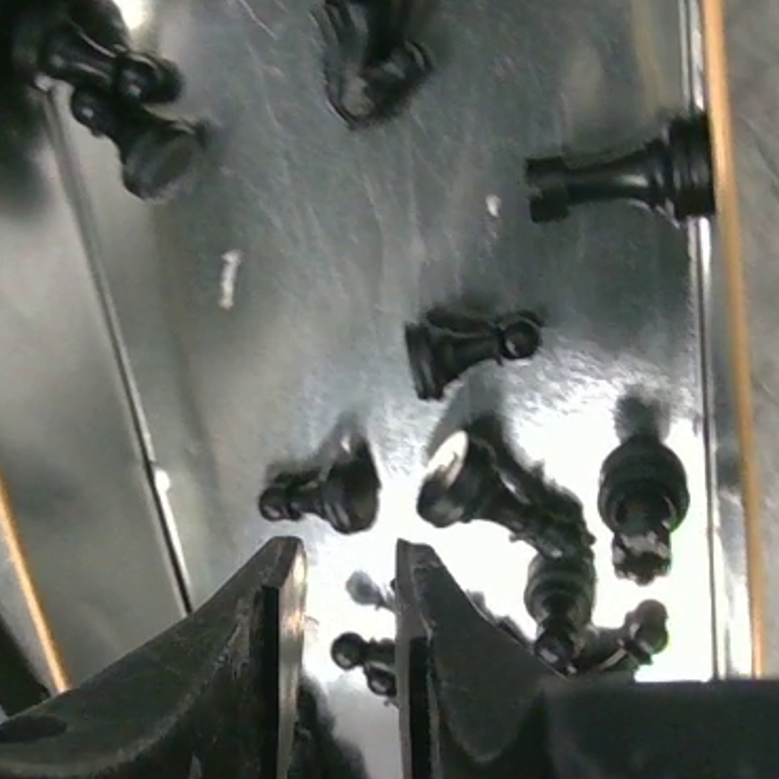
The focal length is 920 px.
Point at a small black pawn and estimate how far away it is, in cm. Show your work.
Position in the image: (444, 347)
Endpoints: (407, 362), (538, 351)
Span in pixels = √((538 − 407)² + (362 − 351)²) = 131 px
True span ≈ 2.4 cm
Distance = focal length × true span ÷ span in pixels = 920 × 2.4 ÷ 131 = 16.9 cm
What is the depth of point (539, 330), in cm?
16.9
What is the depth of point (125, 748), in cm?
6.9
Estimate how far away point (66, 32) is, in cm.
15.9
